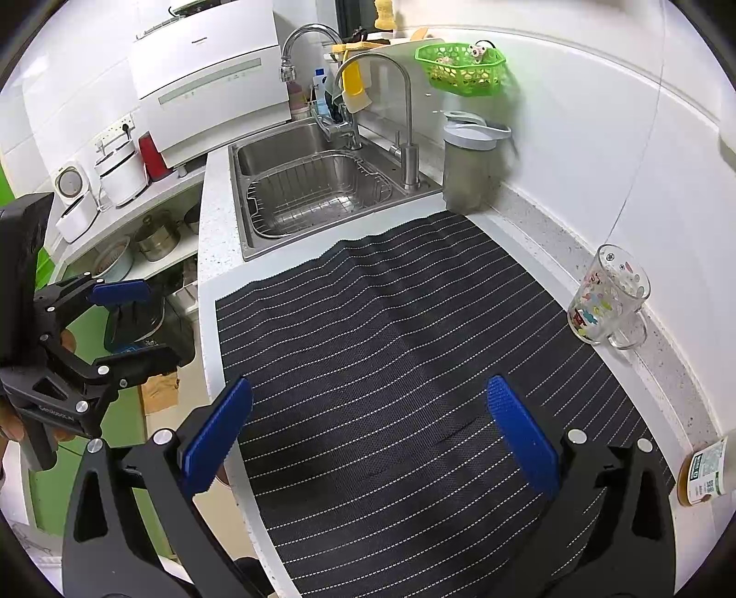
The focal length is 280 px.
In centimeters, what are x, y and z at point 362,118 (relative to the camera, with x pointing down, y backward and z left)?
(-58.7, -79.5, 1.8)

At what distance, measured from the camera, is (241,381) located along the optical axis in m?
0.100

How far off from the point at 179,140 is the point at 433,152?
2.965 ft

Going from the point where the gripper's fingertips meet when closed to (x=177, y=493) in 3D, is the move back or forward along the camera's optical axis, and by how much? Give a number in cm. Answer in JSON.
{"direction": "back", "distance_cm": 8.5}

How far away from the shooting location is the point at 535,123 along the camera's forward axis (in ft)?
1.005

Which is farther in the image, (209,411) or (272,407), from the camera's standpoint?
(272,407)

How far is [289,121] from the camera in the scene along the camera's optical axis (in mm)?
946

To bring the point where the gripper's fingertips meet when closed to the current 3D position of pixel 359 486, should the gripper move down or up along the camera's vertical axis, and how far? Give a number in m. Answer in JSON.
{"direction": "down", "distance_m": 0.143}

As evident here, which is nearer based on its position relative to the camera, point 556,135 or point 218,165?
point 556,135

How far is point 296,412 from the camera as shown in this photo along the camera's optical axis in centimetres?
27.9

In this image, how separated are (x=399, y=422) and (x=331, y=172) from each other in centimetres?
65.5

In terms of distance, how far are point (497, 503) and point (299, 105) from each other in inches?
50.99

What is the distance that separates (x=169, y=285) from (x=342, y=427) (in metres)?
1.473

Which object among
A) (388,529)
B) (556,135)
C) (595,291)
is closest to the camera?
(388,529)

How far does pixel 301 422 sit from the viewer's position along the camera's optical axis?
0.271 m

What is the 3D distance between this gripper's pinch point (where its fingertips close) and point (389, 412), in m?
0.166

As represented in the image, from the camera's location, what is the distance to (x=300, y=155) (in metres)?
0.980

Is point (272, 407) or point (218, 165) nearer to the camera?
point (272, 407)

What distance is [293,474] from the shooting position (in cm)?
23.7

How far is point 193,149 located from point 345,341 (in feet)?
3.363

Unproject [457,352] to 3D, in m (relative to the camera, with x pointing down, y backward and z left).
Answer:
(0.062, -0.307, -0.101)

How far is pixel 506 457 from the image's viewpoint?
22.7 centimetres

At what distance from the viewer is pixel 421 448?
0.809 feet

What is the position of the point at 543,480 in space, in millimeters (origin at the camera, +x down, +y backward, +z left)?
(53, -58, -51)

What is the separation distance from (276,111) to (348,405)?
3.532 feet

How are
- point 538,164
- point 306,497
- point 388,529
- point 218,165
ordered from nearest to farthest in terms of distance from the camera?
point 388,529, point 306,497, point 538,164, point 218,165

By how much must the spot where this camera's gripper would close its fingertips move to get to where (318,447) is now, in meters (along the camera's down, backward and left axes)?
(0.114, -0.125, 0.051)
